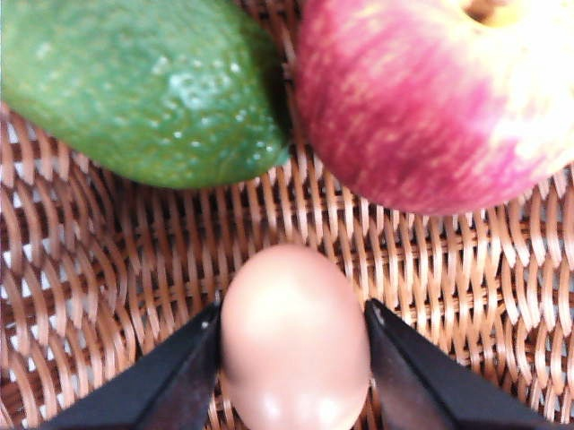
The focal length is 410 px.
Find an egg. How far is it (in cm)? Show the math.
Pixel: (296, 362)
Endpoints: (221, 337), (367, 337)
Apparent size = 367 - 221 = 146 px
Actual size ≈ 3.8 cm
Distance = focal length · actual size / apparent size = 410 · 3.8 / 146 = 10.7 cm
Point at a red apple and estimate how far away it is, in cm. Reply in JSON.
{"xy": [437, 111], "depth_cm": 6.7}
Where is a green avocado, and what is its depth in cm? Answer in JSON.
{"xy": [166, 90], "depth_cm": 8.3}
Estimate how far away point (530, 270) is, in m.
0.134
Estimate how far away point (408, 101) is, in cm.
6.8
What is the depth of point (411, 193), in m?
0.082
